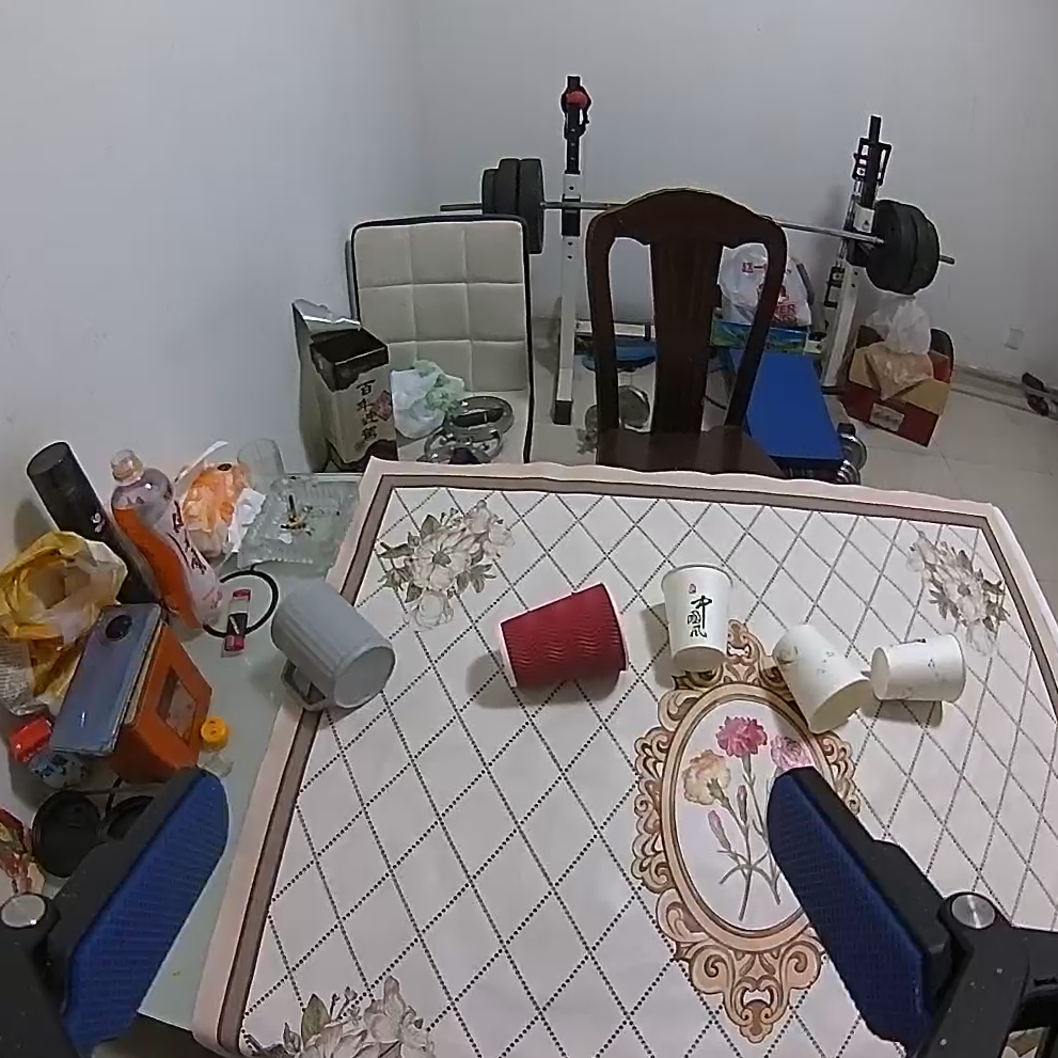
Prompt: In a photo editor, should I drag the red ribbed paper cup seen at column 569, row 637 right or left to bring it horizontally closer to the grey cup seen at column 337, row 657?
Response: left

Prompt: Which side edge, right or left, would the grey cup seen at column 337, row 657 leave the frame through if it took the longest horizontal path out?
Response: right

